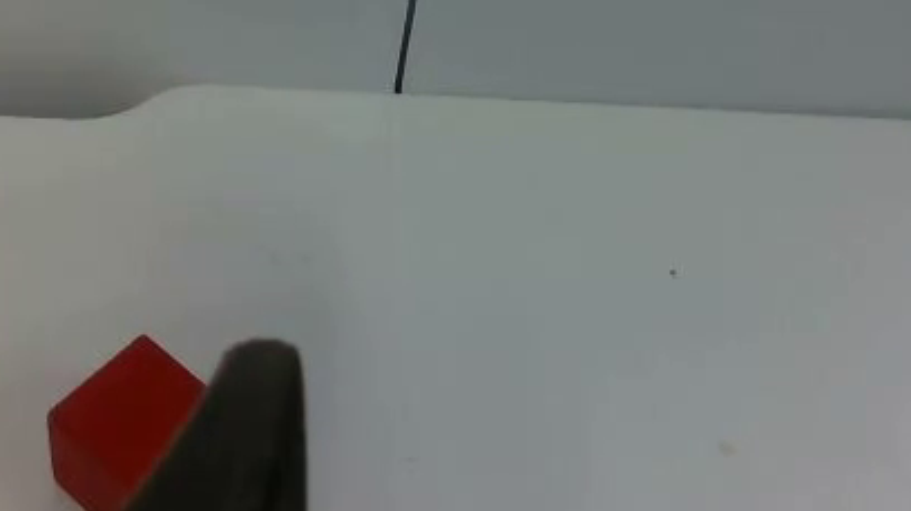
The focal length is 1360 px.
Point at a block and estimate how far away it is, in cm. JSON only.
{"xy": [123, 418], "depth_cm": 50.5}
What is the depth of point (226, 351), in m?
0.588
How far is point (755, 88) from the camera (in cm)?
72.4
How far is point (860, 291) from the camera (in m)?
0.652
